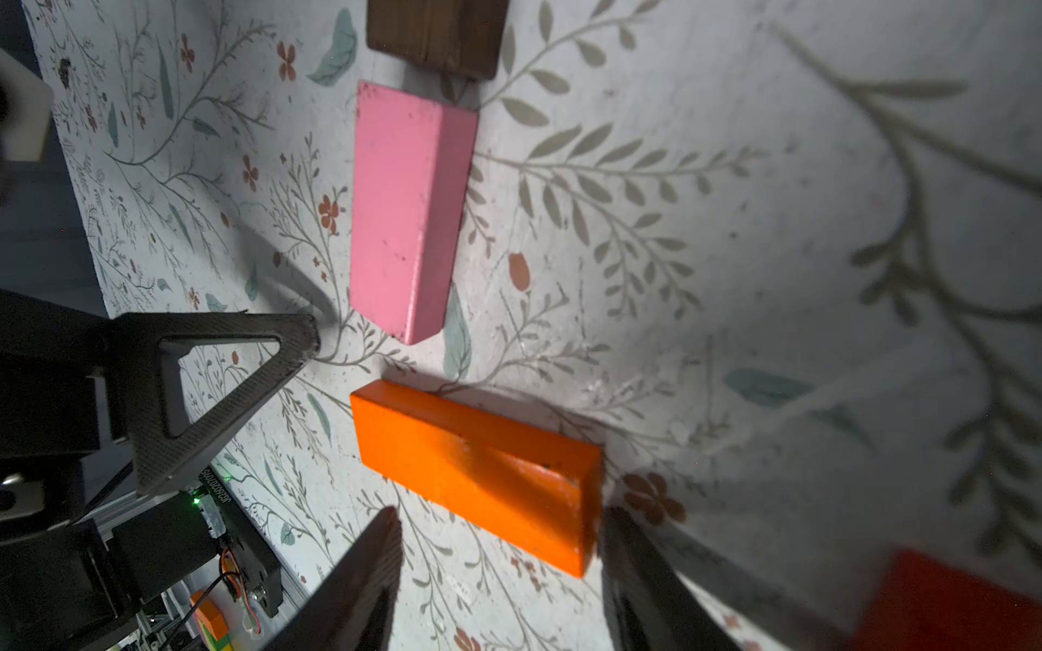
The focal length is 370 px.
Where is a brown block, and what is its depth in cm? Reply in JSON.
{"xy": [446, 34], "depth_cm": 7.5}
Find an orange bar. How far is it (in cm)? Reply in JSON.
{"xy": [512, 476], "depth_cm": 9.6}
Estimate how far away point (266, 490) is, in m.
0.26
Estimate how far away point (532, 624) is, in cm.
12.9
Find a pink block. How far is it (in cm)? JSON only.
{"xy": [414, 136], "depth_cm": 8.6}
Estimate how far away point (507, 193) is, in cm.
9.2
